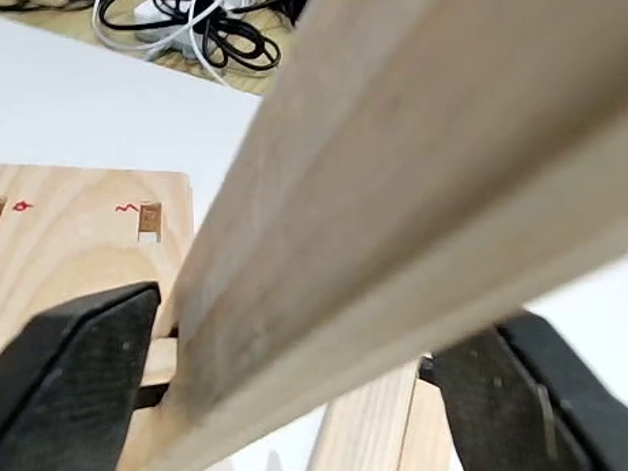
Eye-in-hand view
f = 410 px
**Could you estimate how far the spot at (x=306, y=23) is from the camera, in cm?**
approx. 7.8 cm

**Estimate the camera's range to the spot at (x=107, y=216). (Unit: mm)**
approx. 218 mm

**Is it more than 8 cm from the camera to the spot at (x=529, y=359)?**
no

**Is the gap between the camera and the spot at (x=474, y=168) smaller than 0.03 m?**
no

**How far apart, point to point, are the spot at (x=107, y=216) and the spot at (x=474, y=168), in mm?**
approx. 212 mm

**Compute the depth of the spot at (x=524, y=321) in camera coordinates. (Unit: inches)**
approx. 2.8 in

